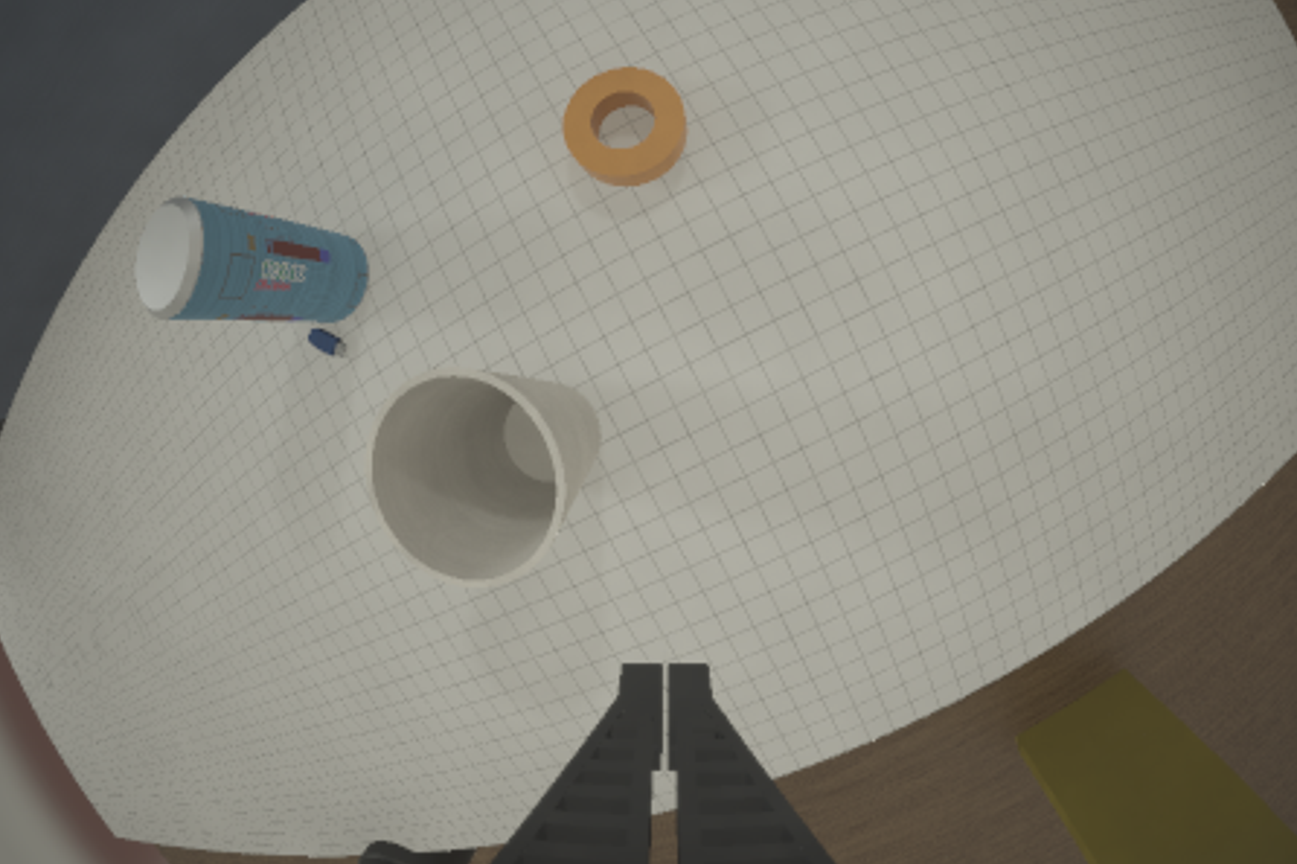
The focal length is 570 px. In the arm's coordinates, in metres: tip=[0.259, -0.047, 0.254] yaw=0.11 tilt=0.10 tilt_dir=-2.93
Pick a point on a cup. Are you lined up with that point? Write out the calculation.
Cup: pixel (478, 469)
Where the gripper would land: (696, 503)
Gap right in the image ≈ -0.102 m
Gap up in the image ≈ 0.022 m
Image right, in the arm's axes = (cos(yaw), sin(yaw)) = (cos(0.11), sin(0.11)) = (0.994, 0.110)
Image up, in the arm's axes = (-sin(yaw), cos(yaw)) = (-0.110, 0.994)
Move = gap right × image right + gap up × image up = -0.102 × (0.994, 0.110) + 0.022 × (-0.110, 0.994) = (-0.104, 0.011) m
Target = tip + move = (0.259, -0.047) + (-0.104, 0.011) = (0.155, -0.036) m
Length of the move = √((-0.104)² + 0.011²) = 0.105 m
Lined up (within 0.02 m)? 0.105 ≥ 0.02, so no
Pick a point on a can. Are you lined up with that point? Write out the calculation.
Can: pixel (245, 266)
Where the gripper would land: (696, 503)
Gap right in the image ≈ -0.188 m
Gap up in the image ≈ 0.121 m
Image right, in the arm's axes = (cos(yaw), sin(yaw)) = (cos(0.11), sin(0.11)) = (0.994, 0.110)
Image up, in the arm's axes = (-sin(yaw), cos(yaw)) = (-0.110, 0.994)
Move = gap right × image right + gap up × image up = -0.188 × (0.994, 0.110) + 0.121 × (-0.110, 0.994) = (-0.200, 0.100) m
Target = tip + move = (0.259, -0.047) + (-0.200, 0.100) = (0.059, 0.053) m
Length of the move = √((-0.200)² + 0.100²) = 0.224 m
Lined up (within 0.02 m)? 0.224 ≥ 0.02, so no
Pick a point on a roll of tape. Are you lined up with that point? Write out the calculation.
Roll of tape: pixel (606, 103)
Where the gripper would land: (696, 503)
Gap right in the image ≈ -0.046 m
Gap up in the image ≈ 0.206 m
Image right, in the arm's axes = (cos(yaw), sin(yaw)) = (cos(0.11), sin(0.11)) = (0.994, 0.110)
Image up, in the arm's axes = (-sin(yaw), cos(yaw)) = (-0.110, 0.994)
Move = gap right × image right + gap up × image up = -0.046 × (0.994, 0.110) + 0.206 × (-0.110, 0.994) = (-0.068, 0.200) m
Target = tip + move = (0.259, -0.047) + (-0.068, 0.200) = (0.191, 0.153) m
Length of the move = √((-0.068)² + 0.200²) = 0.211 m
Lined up (within 0.02 m)? 0.211 ≥ 0.02, so no
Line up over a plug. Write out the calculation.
Plug: pixel (327, 341)
Where the gripper would land: (696, 503)
Gap right in the image ≈ -0.218 m
Gap up in the image ≈ 0.088 m
Image right, in the arm's axes = (cos(yaw), sin(yaw)) = (cos(0.11), sin(0.11)) = (0.994, 0.110)
Image up, in the arm's axes = (-sin(yaw), cos(yaw)) = (-0.110, 0.994)
Move = gap right × image right + gap up × image up = -0.218 × (0.994, 0.110) + 0.088 × (-0.110, 0.994) = (-0.226, 0.063) m
Target = tip + move = (0.259, -0.047) + (-0.226, 0.063) = (0.033, 0.016) m
Length of the move = √((-0.226)² + 0.063²) = 0.235 m
Lined up already (within 0.02 m)? 0.235 ≥ 0.02, so no
